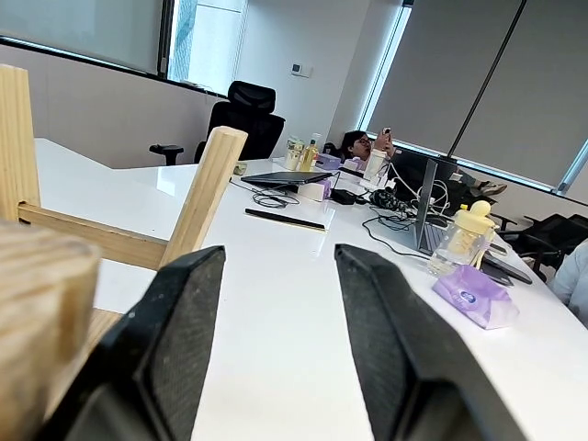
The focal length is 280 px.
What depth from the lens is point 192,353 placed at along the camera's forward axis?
0.071 m

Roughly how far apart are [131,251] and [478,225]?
63.4cm

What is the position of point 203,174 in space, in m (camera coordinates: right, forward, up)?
(-0.049, 0.157, 0.035)

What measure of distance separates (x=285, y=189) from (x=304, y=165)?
314 mm

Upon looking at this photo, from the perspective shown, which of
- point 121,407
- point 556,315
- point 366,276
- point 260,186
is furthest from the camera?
point 260,186

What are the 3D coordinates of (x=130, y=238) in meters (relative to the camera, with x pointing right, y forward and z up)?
(-0.097, 0.171, -0.001)

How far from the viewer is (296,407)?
265 mm

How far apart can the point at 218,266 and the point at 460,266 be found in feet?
1.901

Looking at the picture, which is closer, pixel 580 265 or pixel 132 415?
pixel 132 415

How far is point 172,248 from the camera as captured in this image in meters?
0.163

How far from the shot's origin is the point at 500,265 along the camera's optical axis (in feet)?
2.606

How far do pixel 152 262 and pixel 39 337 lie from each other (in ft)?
0.381

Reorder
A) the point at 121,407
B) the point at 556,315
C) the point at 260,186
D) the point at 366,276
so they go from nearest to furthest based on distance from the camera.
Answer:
the point at 121,407
the point at 366,276
the point at 556,315
the point at 260,186

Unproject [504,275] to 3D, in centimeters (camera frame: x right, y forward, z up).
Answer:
(58.1, 75.3, -10.4)

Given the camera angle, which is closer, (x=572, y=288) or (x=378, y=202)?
(x=572, y=288)

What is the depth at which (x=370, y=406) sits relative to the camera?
0.072 m

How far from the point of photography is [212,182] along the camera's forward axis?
0.157m

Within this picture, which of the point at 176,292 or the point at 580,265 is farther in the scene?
the point at 580,265

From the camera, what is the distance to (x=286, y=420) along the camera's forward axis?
251 millimetres

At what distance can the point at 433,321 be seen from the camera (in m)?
0.061

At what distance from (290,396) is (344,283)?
23.0cm

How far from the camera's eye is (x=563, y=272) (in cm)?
75.3

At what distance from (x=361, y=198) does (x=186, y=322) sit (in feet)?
3.404
